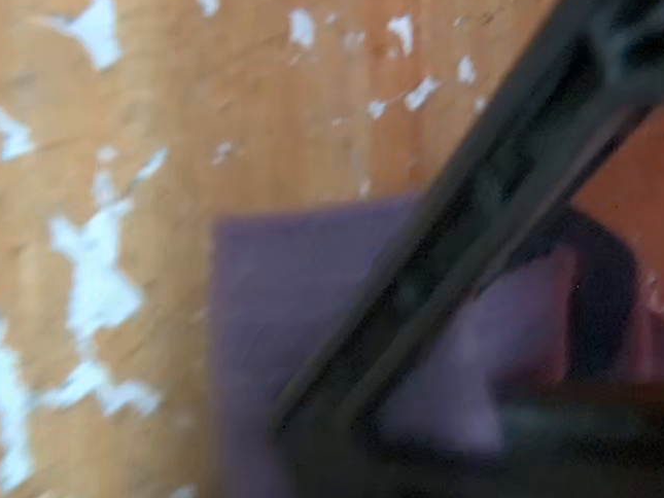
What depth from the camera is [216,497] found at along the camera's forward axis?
10.5 centimetres

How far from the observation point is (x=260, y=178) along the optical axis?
0.114 metres

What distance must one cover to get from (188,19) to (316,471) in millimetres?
67

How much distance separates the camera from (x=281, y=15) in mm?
120

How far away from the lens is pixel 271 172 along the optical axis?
0.116 m

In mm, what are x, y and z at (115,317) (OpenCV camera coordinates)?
(-31, 9, 99)

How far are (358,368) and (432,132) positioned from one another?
0.067m

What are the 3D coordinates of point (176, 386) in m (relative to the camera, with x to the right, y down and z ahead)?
(-0.023, 0.020, 0.103)

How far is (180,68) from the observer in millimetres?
109

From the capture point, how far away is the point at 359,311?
7.8 cm

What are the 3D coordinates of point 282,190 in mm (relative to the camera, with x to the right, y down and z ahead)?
(-8, -9, 117)

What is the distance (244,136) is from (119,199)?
23mm

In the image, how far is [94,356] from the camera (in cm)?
9.7

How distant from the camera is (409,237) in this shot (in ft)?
0.232

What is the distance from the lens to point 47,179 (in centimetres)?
9.6

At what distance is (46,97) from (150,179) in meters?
0.017
